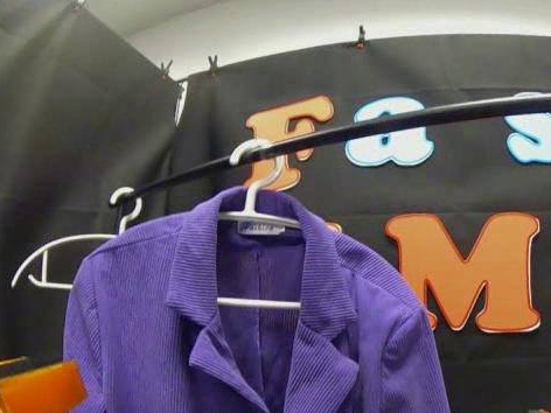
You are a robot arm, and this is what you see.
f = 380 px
distance camera to the spot at pixel (x=250, y=320) (centimeters) = 42.5
the spot at pixel (x=385, y=393) camera range (centimeters) = 34.8
depth of the spot at pixel (x=318, y=390) (centimeters) = 34.1
estimated depth of the spot at pixel (x=340, y=110) (centimeters) = 110.0
distance from camera to the spot at pixel (x=508, y=63) (centimeters) = 91.7
the spot at pixel (x=468, y=40) observed depth (centimeters) = 100.4
